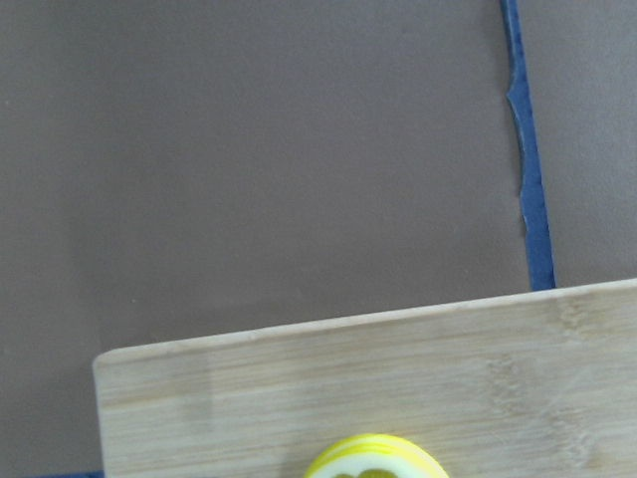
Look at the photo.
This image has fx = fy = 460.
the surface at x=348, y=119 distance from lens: 0.197 m
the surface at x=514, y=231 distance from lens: 0.191 m
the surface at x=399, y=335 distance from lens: 0.177 m
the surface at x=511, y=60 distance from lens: 0.194 m
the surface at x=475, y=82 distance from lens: 0.194 m
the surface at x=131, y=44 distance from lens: 0.205 m
